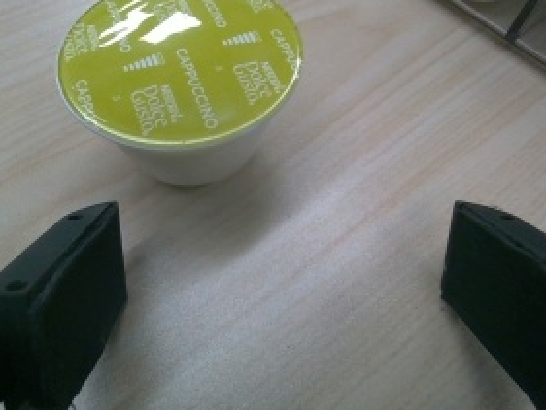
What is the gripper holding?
Nothing, it's open and empty.

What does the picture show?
A coffee capsule with a yellow-green lid sits on a pale wood-grain surface, with two dark gripper fingers in the foreground.

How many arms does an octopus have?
An octopus has eight arms.

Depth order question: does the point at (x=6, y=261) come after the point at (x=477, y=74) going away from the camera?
No

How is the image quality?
The image is somewhat soft and grainy, with a bright glare on the shiny lid.

